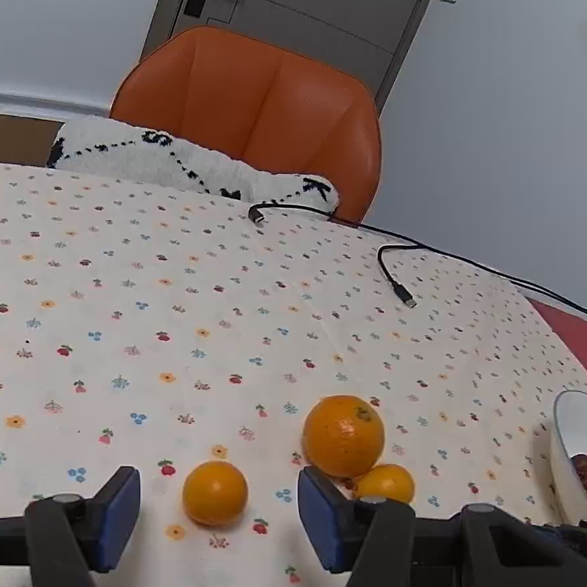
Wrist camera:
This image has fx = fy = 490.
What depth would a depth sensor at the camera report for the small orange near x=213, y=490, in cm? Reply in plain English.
Around 17.6 centimeters.
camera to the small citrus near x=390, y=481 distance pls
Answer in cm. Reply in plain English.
I'd say 20.7 centimeters.
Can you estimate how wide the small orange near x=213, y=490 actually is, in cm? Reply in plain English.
2.5 centimeters or so.
